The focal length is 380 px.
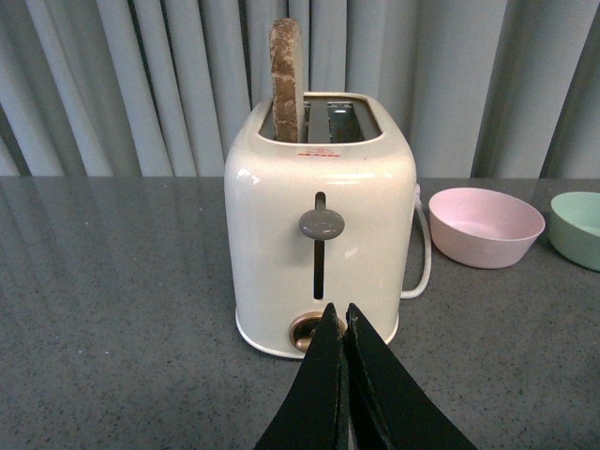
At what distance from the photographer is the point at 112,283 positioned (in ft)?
1.26

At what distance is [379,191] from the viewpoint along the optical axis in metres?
0.22

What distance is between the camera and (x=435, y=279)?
15.17 inches

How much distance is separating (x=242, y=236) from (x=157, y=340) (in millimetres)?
144

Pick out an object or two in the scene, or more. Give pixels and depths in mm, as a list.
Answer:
- cream toaster (319, 225): 196 mm

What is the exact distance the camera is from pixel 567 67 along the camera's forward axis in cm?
50.3

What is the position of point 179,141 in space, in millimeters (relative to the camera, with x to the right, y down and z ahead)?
(-192, -142, 595)

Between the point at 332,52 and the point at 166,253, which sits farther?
the point at 332,52

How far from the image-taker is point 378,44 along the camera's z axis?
1.636ft

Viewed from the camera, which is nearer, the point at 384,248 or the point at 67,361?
the point at 384,248

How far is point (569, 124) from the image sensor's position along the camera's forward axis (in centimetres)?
57.3

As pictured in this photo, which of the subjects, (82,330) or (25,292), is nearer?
(82,330)

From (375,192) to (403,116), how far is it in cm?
43.3

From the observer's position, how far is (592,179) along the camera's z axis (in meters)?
0.61

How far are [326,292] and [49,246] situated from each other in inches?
14.92

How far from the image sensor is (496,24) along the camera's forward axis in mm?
479

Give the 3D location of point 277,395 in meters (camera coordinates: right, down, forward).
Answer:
(-0.017, 0.120, 0.271)

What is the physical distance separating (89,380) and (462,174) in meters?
0.58
